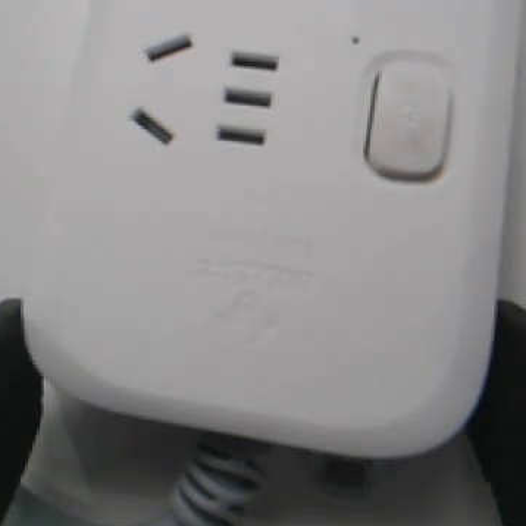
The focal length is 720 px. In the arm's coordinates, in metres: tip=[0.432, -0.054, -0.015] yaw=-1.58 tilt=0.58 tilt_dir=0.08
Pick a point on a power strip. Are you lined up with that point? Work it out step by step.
Power strip: pixel (269, 237)
Where the gripper would land: (263, 383)
Gap right in the image ≈ 0.002 m
Gap up in the image ≈ 0.020 m
Image right, in the arm's axes = (cos(yaw), sin(yaw)) = (cos(-1.58), sin(-1.58)) = (-0.009, -1.000)
Image up, in the arm's axes = (-sin(yaw), cos(yaw)) = (1.000, -0.009)
Move = gap right × image right + gap up × image up = 0.002 × (-0.009, -1.000) + 0.020 × (1.000, -0.009) = (0.020, -0.002) m
New position = tip + move = (0.432, -0.054) + (0.020, -0.002) = (0.452, -0.056) m
Distance to move = √(0.020² + (-0.002)²) = 0.02010 m
Lined up (within 0.02 m)? 0.02010 ≥ 0.02, so no
